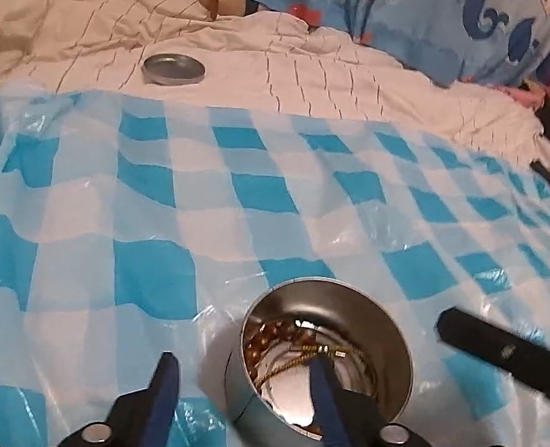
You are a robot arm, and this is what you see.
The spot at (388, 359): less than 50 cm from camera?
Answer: Yes
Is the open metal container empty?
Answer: No, there are brown beads and a gold-coloured cord inside it.
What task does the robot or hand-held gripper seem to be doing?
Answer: It seems to be working with the open metal container, perhaps to put the round metal lid on it.
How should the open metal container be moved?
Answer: Keep it upright and grip gently.
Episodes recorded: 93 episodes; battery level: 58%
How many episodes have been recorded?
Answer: 93 episodes have been recorded.
